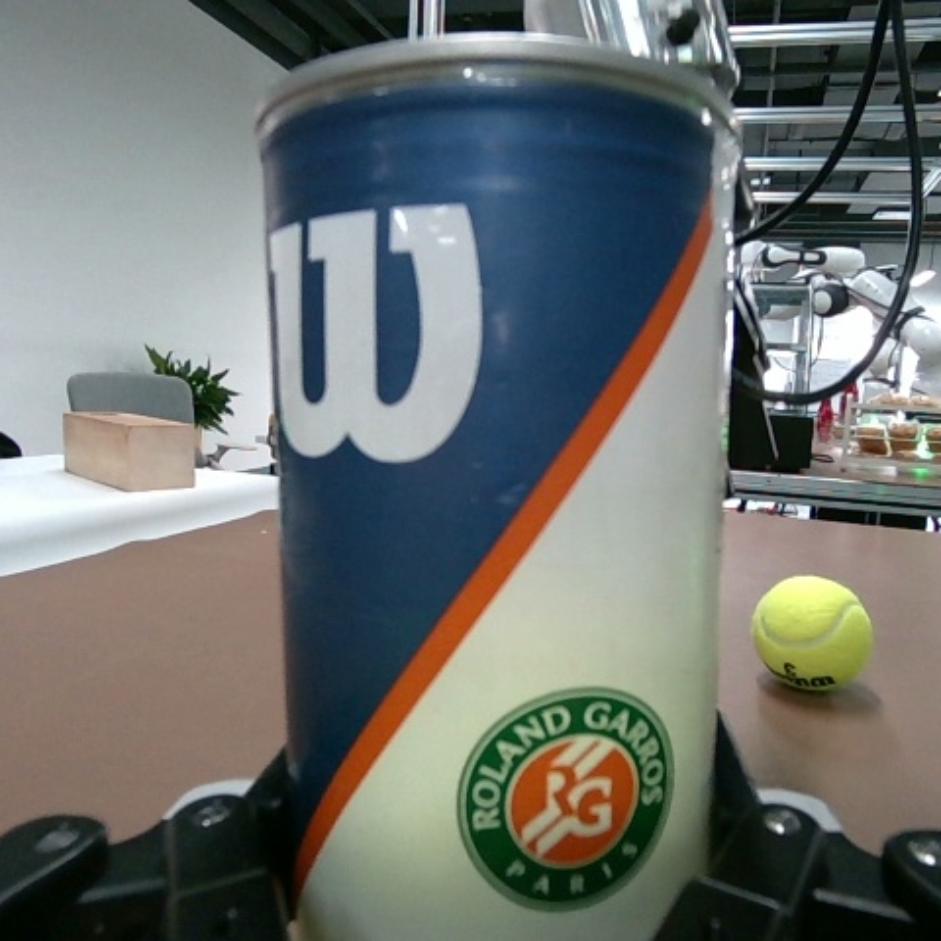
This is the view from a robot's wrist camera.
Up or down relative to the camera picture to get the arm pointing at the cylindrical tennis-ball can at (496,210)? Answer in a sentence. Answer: In my own camera frame, to point at the cylindrical tennis-ball can I have to go up.
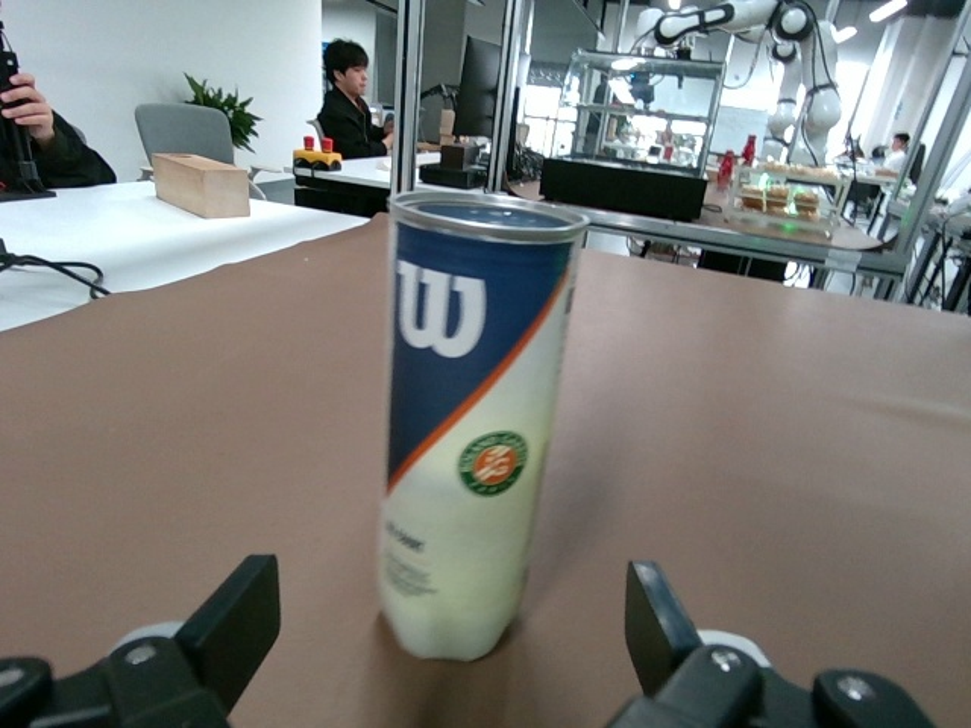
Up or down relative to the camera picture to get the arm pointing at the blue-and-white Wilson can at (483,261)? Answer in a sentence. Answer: In my own camera frame, to point at the blue-and-white Wilson can I have to go up.
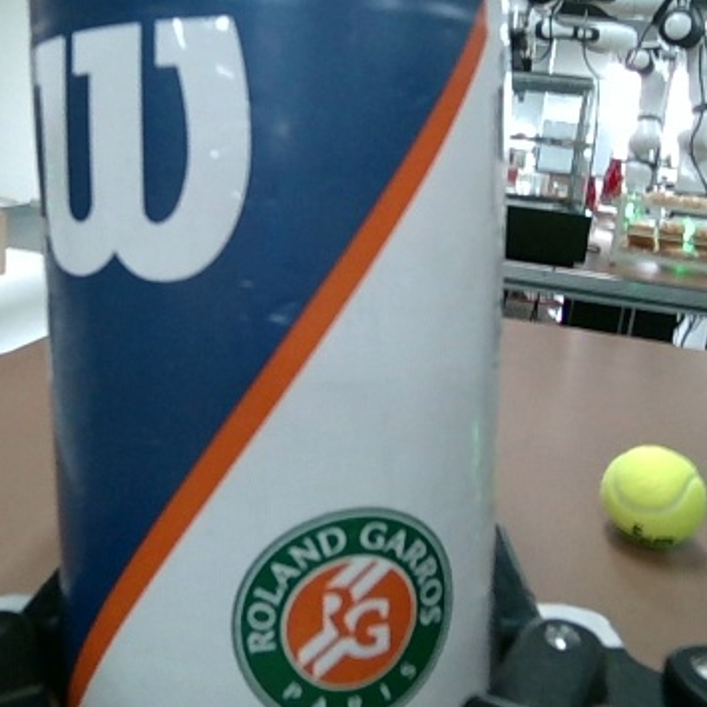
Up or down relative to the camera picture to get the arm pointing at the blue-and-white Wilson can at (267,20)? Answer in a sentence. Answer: In my own camera frame, to point at the blue-and-white Wilson can I have to go up.
